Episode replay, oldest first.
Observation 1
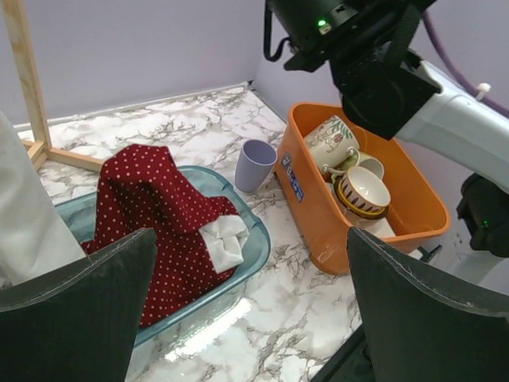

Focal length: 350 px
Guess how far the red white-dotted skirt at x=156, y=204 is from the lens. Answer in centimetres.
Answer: 49.1 centimetres
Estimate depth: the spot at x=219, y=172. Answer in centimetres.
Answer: 80.8 centimetres
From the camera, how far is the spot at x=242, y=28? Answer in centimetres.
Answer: 94.8 centimetres
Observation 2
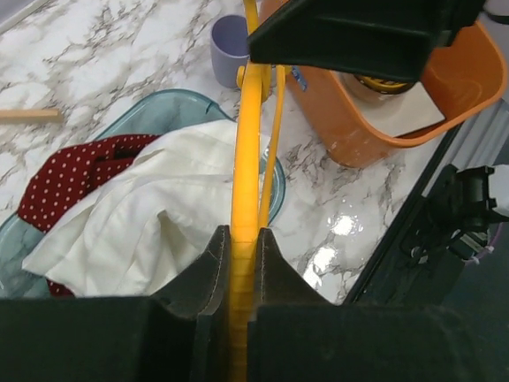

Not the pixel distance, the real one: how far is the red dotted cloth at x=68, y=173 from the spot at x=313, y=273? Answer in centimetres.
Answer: 37.3 centimetres
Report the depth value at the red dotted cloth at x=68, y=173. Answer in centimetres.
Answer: 39.6 centimetres
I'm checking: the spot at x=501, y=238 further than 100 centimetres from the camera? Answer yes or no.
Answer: no
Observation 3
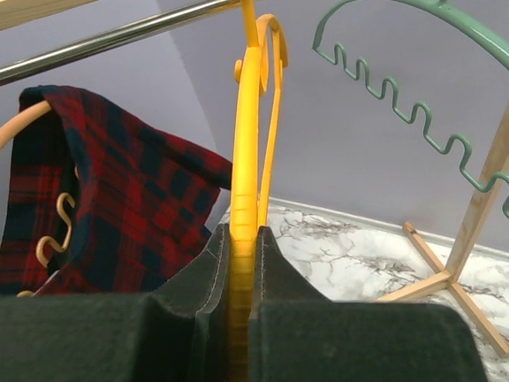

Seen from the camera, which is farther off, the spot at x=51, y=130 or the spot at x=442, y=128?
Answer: the spot at x=442, y=128
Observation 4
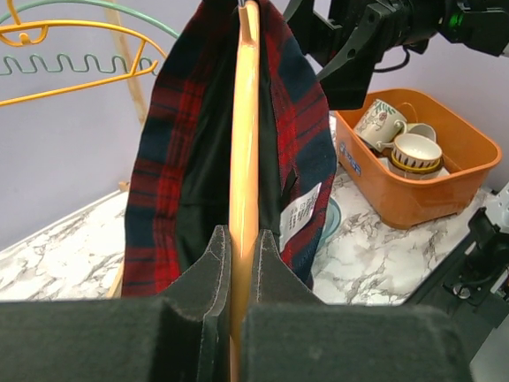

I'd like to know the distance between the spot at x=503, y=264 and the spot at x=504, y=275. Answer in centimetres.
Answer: 4.6 centimetres
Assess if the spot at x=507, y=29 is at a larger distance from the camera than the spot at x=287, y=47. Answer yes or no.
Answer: yes
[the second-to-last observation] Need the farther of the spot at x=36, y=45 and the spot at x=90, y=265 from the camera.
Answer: the spot at x=36, y=45
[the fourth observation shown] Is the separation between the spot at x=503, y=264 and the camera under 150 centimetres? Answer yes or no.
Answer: yes
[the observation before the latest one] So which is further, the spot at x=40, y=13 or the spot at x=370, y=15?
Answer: the spot at x=370, y=15
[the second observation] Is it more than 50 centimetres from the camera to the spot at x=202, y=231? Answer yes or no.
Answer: no
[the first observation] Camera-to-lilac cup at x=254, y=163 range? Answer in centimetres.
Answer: 70.9 centimetres
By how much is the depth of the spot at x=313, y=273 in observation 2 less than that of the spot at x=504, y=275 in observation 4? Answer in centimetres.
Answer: 10.8 centimetres
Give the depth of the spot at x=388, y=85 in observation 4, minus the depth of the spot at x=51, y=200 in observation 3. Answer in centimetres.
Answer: 65.0 centimetres
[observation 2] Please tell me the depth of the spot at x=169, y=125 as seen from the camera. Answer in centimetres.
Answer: 57.0 centimetres
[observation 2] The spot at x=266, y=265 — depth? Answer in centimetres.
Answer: 9.9 centimetres
